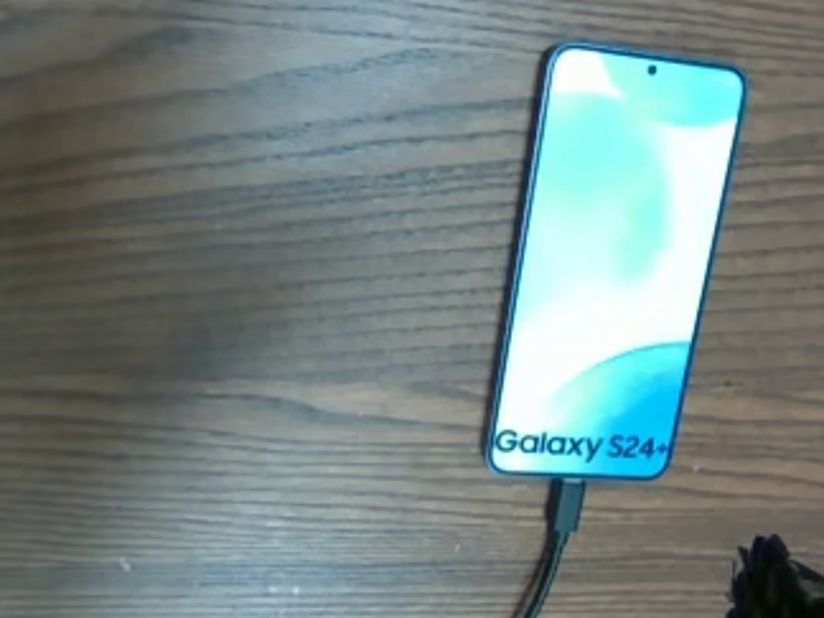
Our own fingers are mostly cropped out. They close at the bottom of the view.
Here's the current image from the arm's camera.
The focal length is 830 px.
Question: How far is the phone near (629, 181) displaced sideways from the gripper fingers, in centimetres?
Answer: Roughly 9.9 centimetres right for the phone near (629, 181).

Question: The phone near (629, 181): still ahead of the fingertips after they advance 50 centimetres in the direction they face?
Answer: No

